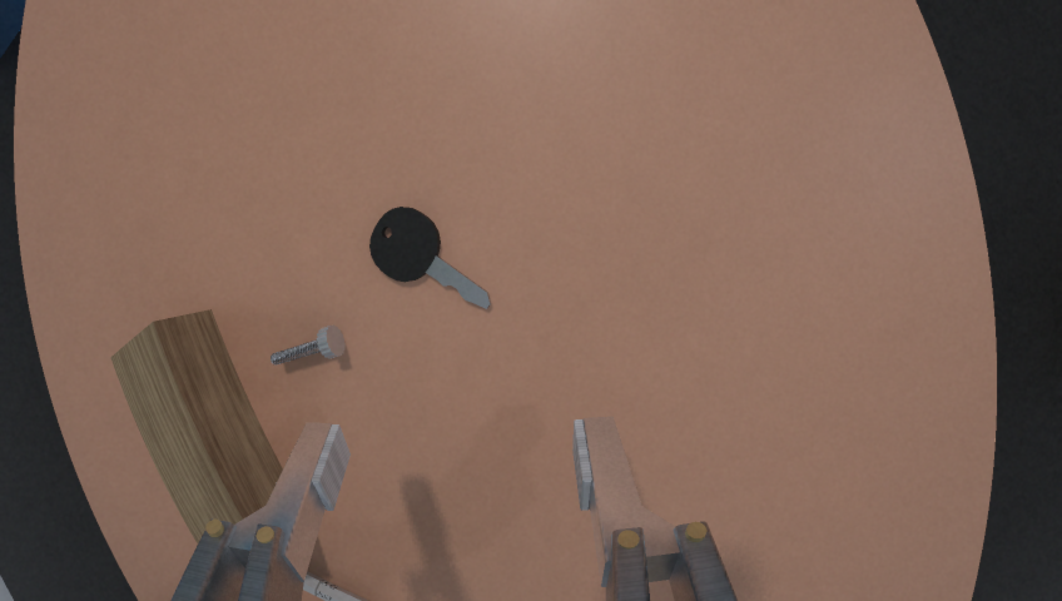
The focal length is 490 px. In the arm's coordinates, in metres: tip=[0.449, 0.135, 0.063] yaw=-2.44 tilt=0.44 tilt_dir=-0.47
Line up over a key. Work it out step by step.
Key: at (417, 253)
Going straight down, the gripper lands at: (489, 397)
Error right in the picture: about -0.022 m
Error up in the picture: about 0.051 m
Picture right, in the arm's axes = (cos(yaw), sin(yaw)) = (cos(-2.44), sin(-2.44)) = (-0.764, -0.645)
Picture up, in the arm's axes = (-sin(yaw), cos(yaw)) = (0.645, -0.764)
Move = error right * picture right + error up * picture up = -0.022 * (-0.764, -0.645) + 0.051 * (0.645, -0.764) = (0.050, -0.025) m
New position = tip + move = (0.449, 0.135) + (0.050, -0.025) = (0.499, 0.110) m
Distance to move = sqrt(0.050^2 + (-0.025)^2) = 0.056 m
Lined up before moving (within 0.02 m)? 0.056 >= 0.02, so no
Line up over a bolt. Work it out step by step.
Bolt: at (324, 343)
Going straight down, the gripper lands at: (489, 397)
Error right in the picture: about -0.057 m
Error up in the picture: about 0.021 m
Picture right, in the arm's axes = (cos(yaw), sin(yaw)) = (cos(-2.44), sin(-2.44)) = (-0.764, -0.645)
Picture up, in the arm's axes = (-sin(yaw), cos(yaw)) = (0.645, -0.764)
Move = error right * picture right + error up * picture up = -0.057 * (-0.764, -0.645) + 0.021 * (0.645, -0.764) = (0.057, 0.021) m
New position = tip + move = (0.449, 0.135) + (0.057, 0.021) = (0.506, 0.156) m
Distance to move = sqrt(0.057^2 + 0.021^2) = 0.061 m
Lined up before moving (within 0.02 m)? 0.061 >= 0.02, so no
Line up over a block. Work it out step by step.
Block: at (197, 420)
Going straight down, the gripper lands at: (489, 397)
Error right in the picture: about -0.112 m
Error up in the picture: about -0.007 m
Picture right, in the arm's axes = (cos(yaw), sin(yaw)) = (cos(-2.44), sin(-2.44)) = (-0.764, -0.645)
Picture up, in the arm's axes = (-sin(yaw), cos(yaw)) = (0.645, -0.764)
Move = error right * picture right + error up * picture up = -0.112 * (-0.764, -0.645) + (-0.007) * (0.645, -0.764) = (0.081, 0.078) m
New position = tip + move = (0.449, 0.135) + (0.081, 0.078) = (0.530, 0.213) m
Distance to move = sqrt(0.081^2 + 0.078^2) = 0.112 m
Lined up before moving (within 0.02 m)? 0.112 >= 0.02, so no
